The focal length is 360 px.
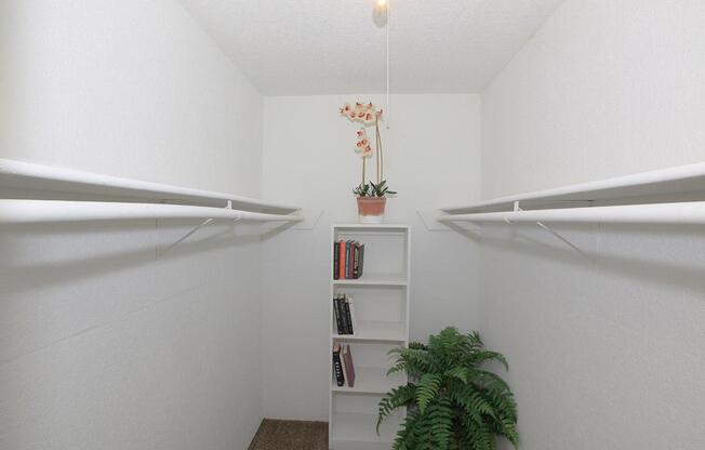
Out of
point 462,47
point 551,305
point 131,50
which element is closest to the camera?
point 131,50

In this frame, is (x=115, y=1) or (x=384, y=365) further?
(x=384, y=365)

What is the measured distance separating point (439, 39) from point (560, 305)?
1.37 meters

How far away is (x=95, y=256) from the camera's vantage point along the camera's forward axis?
102 centimetres

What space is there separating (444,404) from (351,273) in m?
0.93

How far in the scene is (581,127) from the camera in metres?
1.33

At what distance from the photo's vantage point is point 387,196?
2.61 meters

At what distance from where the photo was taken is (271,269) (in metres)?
2.69

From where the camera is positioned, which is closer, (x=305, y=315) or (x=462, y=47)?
(x=462, y=47)

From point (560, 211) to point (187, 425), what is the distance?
65.9 inches

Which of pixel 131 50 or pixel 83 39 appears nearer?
pixel 83 39

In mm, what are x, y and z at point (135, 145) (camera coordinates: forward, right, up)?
(1211, -733, 269)

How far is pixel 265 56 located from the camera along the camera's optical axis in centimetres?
202

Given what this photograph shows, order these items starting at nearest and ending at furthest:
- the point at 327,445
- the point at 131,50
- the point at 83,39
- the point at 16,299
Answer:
the point at 16,299, the point at 83,39, the point at 131,50, the point at 327,445

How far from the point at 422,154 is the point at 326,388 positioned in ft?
6.13

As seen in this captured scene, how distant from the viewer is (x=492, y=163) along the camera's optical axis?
2.33 m

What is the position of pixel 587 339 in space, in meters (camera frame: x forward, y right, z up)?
(1.24, 0.82, -0.40)

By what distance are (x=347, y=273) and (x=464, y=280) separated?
34.3 inches

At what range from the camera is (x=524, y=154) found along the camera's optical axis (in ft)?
6.00

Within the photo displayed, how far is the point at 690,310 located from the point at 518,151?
1.21 metres

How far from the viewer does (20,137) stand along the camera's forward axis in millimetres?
810

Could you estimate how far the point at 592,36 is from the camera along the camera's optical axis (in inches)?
49.7

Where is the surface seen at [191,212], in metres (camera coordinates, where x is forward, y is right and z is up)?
(1.00, -0.45, 0.03)
